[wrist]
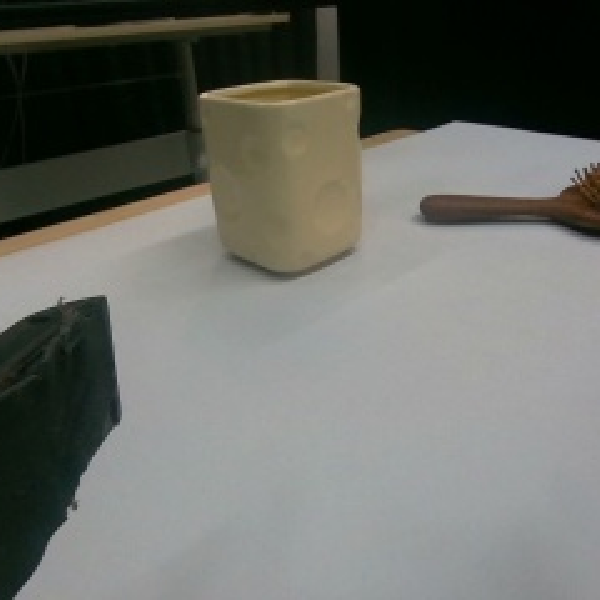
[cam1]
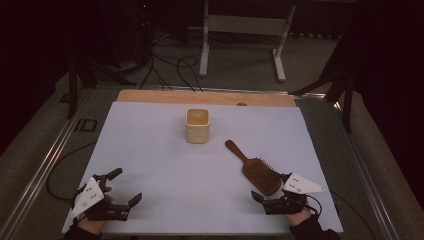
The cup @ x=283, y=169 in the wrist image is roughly 9.9 cm across.
